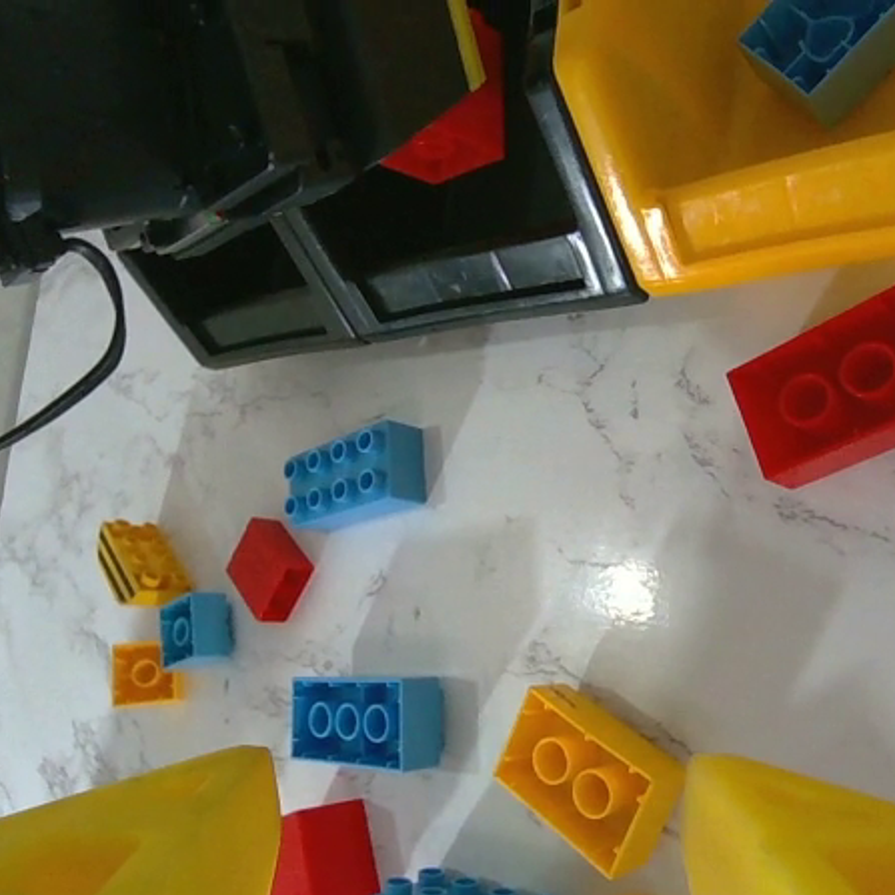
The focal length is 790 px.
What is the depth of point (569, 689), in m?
0.248
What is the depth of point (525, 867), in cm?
25.7
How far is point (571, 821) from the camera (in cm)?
22.5
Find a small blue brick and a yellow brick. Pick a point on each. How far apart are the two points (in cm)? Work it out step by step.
Small blue brick: pixel (199, 619), depth: about 37.5 cm
Yellow brick: pixel (577, 765), depth: about 22.7 cm
Gap in the image plane: about 16.2 cm
Depth gap = 37.5 - 22.7 = 14.8 cm
Distance = sqrt(gap in the image plane^2 + depth gap^2) = sqrt(16.2^2 + 14.8^2) = 21.9 cm
